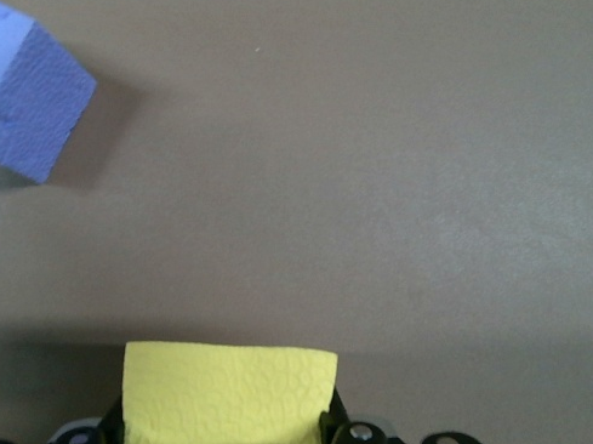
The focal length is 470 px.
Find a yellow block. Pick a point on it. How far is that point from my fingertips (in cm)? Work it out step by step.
Where the fingertips would meet: at (232, 387), depth ≈ 16.4 cm
Yellow block: at (221, 417), depth ≈ 12.3 cm
Forward = object depth - fingertip depth = 12.3 - 16.4 = -4.1 cm
Right of the fingertips ≈ 0.0 cm
Down from the fingertips ≈ -0.7 cm
Straight-line distance = √(forward² + right² + down²) = √((-4.1)² + 0.0² + (-0.7)²) = 4.2 cm
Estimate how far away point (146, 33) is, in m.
0.243
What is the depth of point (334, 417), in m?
0.125
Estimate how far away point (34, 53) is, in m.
0.189
